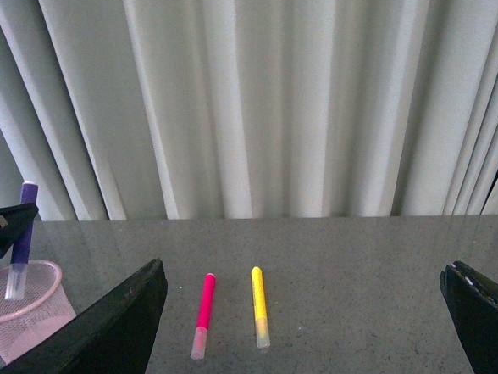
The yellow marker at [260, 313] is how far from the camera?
445 mm.

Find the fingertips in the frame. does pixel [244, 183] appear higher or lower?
Higher.

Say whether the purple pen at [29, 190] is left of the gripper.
Yep.

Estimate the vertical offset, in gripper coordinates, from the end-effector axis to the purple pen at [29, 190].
Down: 106 mm.

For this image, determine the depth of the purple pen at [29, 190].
360 mm.

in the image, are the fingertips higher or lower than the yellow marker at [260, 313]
Higher.

